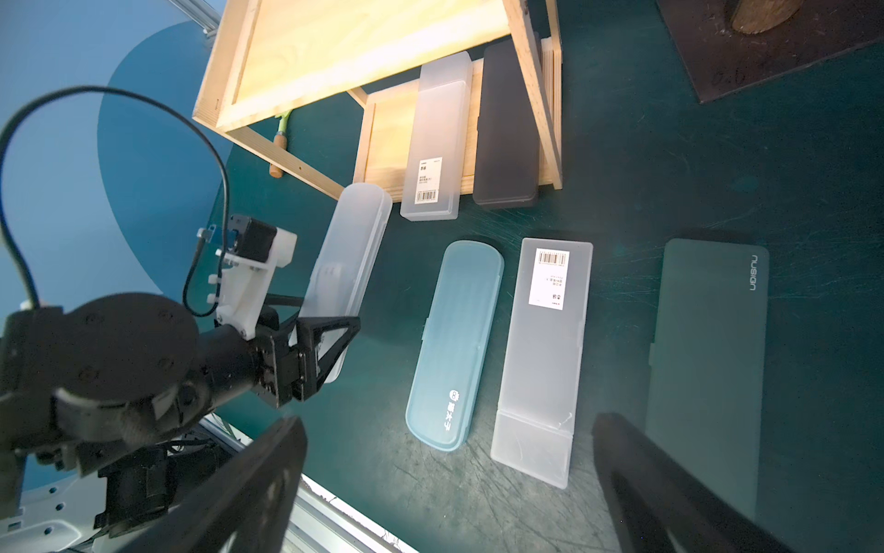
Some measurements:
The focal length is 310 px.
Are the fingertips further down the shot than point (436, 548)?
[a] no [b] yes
a
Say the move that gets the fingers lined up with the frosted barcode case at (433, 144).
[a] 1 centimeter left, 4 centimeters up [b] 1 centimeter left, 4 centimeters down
a
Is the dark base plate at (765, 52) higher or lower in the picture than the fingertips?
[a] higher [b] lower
a
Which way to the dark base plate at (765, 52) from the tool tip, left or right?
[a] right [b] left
a
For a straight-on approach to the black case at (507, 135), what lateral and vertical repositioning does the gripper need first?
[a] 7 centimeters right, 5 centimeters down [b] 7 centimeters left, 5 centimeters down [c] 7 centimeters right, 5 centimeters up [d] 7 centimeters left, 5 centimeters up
c
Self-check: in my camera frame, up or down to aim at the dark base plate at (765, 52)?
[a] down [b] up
b
